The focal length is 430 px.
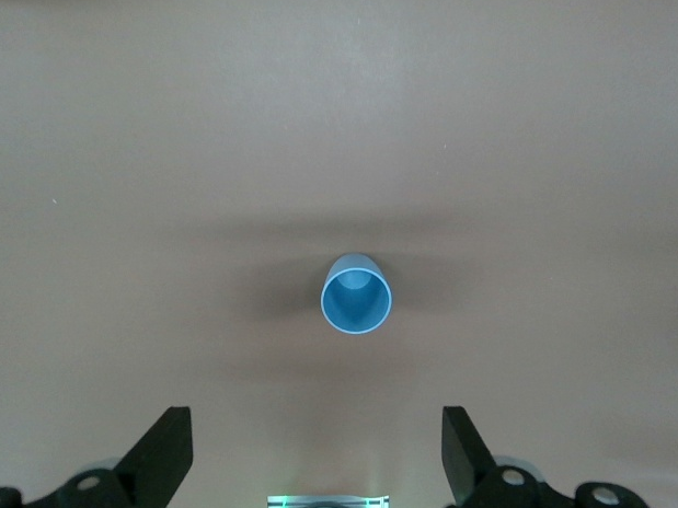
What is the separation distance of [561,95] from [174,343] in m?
0.589

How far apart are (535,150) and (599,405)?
404 mm

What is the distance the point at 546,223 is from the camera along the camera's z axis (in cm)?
53.9

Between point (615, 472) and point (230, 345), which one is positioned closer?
point (230, 345)

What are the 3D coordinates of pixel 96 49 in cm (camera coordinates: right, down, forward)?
(-27.1, -22.9, 47.6)

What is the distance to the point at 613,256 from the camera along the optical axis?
1.815 feet

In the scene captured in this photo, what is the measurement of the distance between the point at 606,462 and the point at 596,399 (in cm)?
12.7

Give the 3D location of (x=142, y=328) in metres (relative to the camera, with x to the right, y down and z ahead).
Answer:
(-0.271, 0.104, 0.587)

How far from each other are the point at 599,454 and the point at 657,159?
18.02 inches

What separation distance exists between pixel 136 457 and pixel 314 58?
17.99 inches

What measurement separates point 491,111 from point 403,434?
1.556 feet

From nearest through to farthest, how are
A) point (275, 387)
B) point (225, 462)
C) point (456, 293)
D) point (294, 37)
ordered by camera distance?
point (294, 37), point (456, 293), point (275, 387), point (225, 462)

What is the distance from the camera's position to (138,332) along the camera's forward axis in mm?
588

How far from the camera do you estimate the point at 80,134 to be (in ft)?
1.656

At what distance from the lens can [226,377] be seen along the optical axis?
611 mm

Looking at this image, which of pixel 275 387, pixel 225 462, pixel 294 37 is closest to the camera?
pixel 294 37

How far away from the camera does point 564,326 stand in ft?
1.921

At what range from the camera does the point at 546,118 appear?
1.634ft

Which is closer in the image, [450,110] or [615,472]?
[450,110]

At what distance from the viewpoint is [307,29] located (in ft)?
1.537

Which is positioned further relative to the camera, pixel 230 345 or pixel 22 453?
pixel 22 453

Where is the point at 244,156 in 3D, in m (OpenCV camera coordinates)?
(-0.113, -0.118, 0.513)

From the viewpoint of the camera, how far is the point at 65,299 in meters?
0.572
